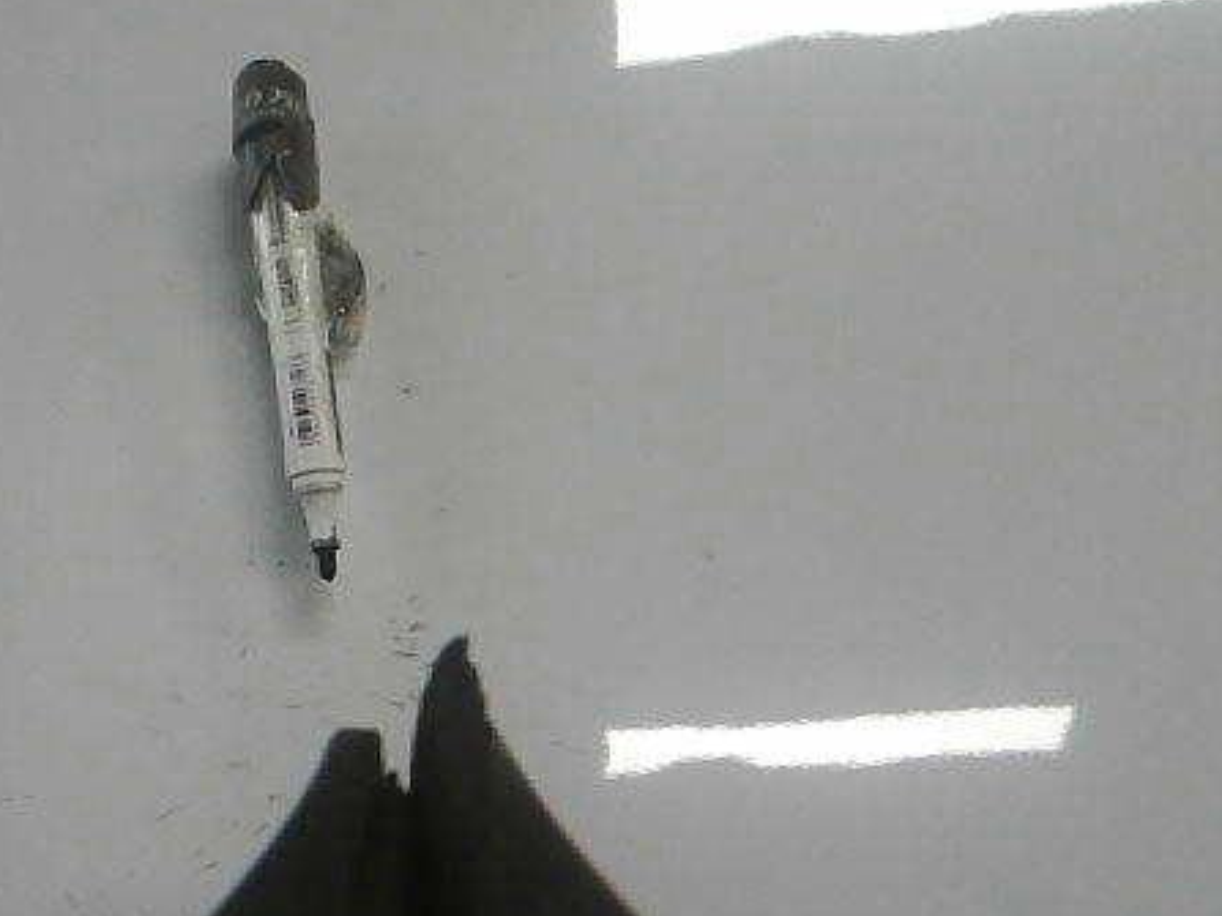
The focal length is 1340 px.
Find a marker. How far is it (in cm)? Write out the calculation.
Pixel: (274, 127)
Edges: (262, 60), (337, 552)
Size in the image = √((337 − 262)² + (552 − 60)²) = 498 px
Physical size ≈ 12.5 cm
Depth = focal length × physical size ÷ size in the image = 1340 × 12.5 ÷ 498 = 33.6 cm
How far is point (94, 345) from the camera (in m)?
0.367
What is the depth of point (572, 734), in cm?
33.2
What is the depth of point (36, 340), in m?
0.368
